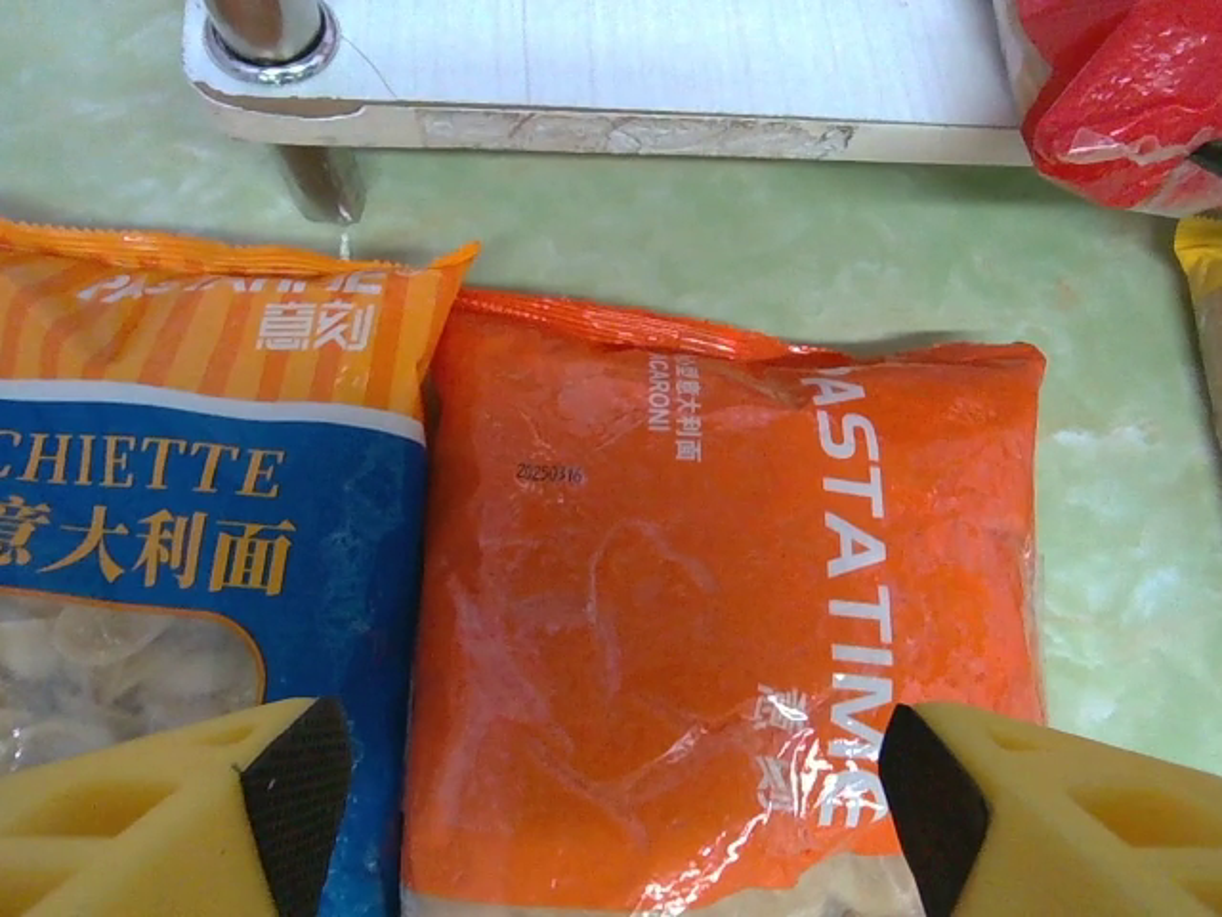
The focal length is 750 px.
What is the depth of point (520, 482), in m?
0.180
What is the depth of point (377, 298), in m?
0.184
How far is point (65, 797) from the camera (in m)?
0.067
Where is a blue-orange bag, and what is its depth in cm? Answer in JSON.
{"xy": [172, 574], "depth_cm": 15.8}
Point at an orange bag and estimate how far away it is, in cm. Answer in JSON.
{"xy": [726, 574], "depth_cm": 16.9}
